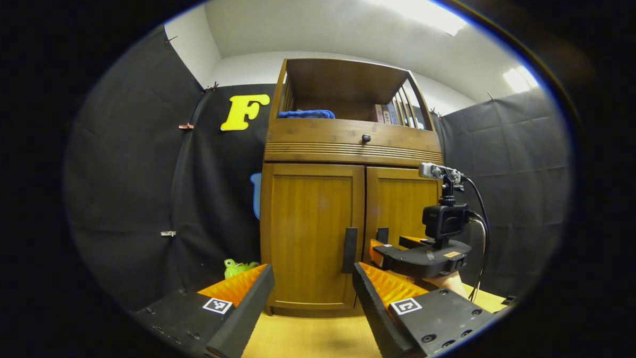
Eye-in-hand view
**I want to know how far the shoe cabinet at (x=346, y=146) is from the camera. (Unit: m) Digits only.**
0.487

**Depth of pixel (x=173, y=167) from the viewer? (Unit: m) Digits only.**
0.744

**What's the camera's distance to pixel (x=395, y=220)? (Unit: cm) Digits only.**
45.9

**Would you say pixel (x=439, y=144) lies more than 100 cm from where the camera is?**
No.

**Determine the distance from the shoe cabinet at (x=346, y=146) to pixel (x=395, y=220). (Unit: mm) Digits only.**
291

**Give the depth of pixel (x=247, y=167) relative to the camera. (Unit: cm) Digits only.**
90.4

